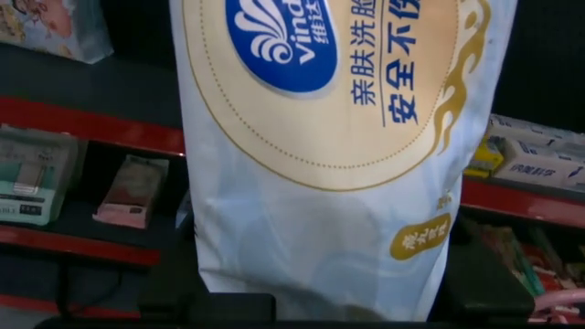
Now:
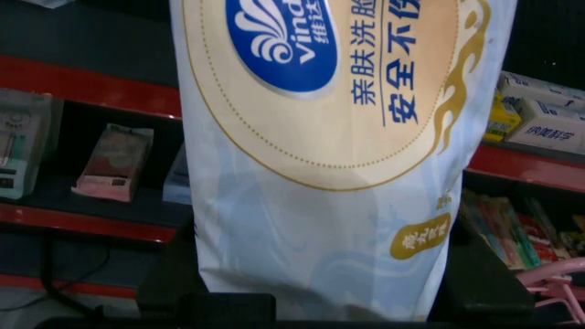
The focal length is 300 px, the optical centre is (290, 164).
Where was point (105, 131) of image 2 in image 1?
[125, 161]
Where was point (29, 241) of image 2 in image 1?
[47, 265]
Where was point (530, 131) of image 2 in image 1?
[514, 168]
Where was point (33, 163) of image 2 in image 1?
[60, 192]
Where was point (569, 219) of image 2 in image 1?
[576, 250]
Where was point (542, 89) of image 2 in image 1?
[524, 129]
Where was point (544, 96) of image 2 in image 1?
[526, 136]
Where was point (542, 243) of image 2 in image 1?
[547, 274]
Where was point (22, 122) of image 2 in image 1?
[52, 154]
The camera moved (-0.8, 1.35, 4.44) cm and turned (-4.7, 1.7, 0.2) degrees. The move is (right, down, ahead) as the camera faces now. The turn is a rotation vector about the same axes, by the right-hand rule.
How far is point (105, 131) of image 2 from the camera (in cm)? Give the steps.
Same point in image 1: (125, 161)
Lens distortion: small
Without the rotation = (125, 161) rotated by (4.7, -1.7, -0.2) degrees = (112, 137)
Shift in x = 112 - 105 = 7 px, too small to triangulate
Depth: about 74.8 cm
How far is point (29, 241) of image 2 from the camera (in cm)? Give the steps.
Same point in image 1: (47, 265)
Lens distortion: small
Without the rotation = (47, 265) rotated by (4.7, -1.7, -0.2) degrees = (38, 241)
Shift in x = 38 - 29 = 9 px, too small to triangulate
Depth: about 97.0 cm
